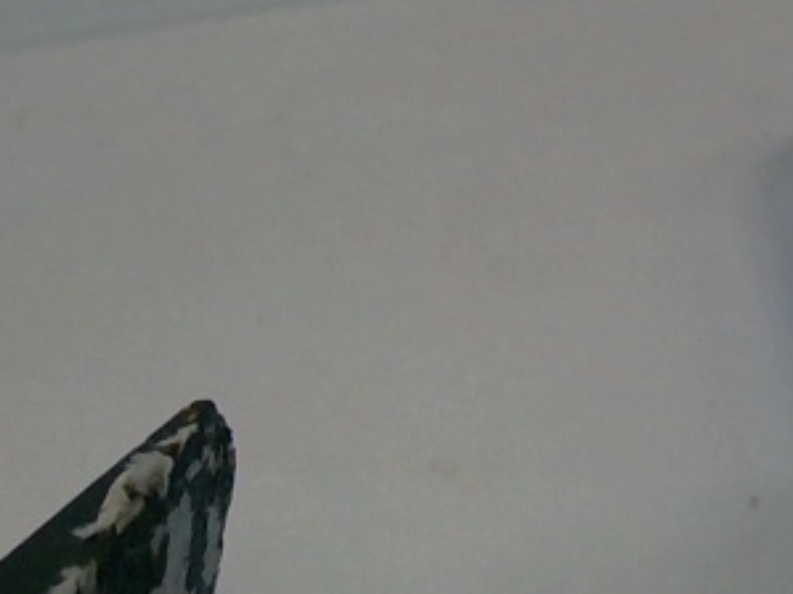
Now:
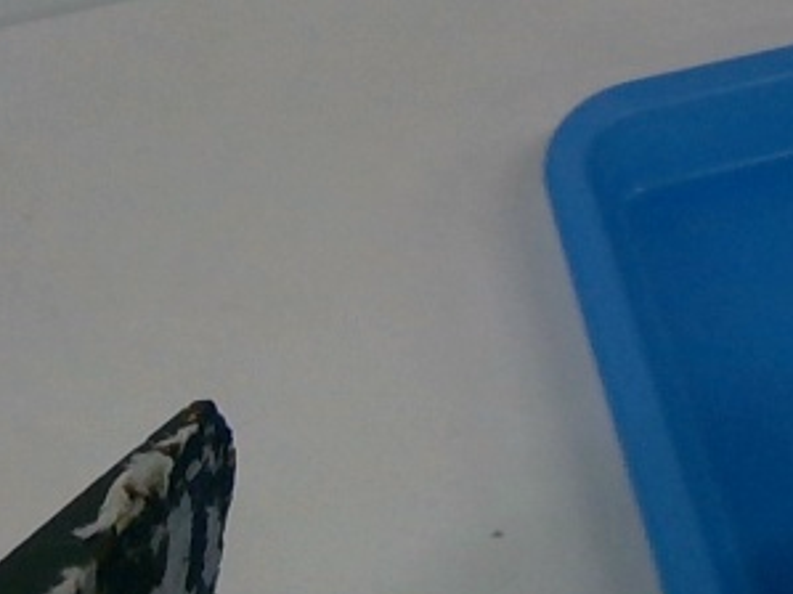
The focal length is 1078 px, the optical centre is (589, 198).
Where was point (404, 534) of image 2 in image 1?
[661, 494]
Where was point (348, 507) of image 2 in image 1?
[607, 464]
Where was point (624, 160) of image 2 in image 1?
out of view
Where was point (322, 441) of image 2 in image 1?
[581, 401]
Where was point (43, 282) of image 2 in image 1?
[321, 235]
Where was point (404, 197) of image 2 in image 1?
[658, 184]
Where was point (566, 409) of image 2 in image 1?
out of view
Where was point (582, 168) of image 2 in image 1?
out of view
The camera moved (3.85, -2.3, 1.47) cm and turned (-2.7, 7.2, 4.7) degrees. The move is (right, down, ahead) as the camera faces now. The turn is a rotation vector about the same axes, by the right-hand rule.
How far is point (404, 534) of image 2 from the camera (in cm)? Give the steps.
Same point in image 1: (661, 494)
Lens distortion: small
With the camera's turn undone = (661, 494) rotated by (2.7, -7.2, -4.7) degrees = (547, 438)
Shift in x = 547 - 404 = 143 px
Pixels from centre = 547 - 589 = -42 px
Depth = (focal length · move right - pixels from centre · move ahead) / shift = (1078 · 3.85 - (-42) · 1.47) / 143 = (4150.3 - (-61.74)) / 143 = 4212.04 / 143 = 29.5 cm
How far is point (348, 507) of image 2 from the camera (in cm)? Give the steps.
Same point in image 1: (607, 464)
Lens distortion: small
With the camera's turn undone = (607, 464) rotated by (2.7, -7.2, -4.7) degrees = (491, 415)
Shift in x = 491 - 348 = 143 px
Pixels from centre = 491 - 589 = -98 px
Depth = (focal length · move right - pixels from centre · move ahead) / shift = (1078 · 3.85 - (-98) · 1.47) / 143 = (4150.3 - (-144.06)) / 143 = 4294.36 / 143 = 30.0 cm
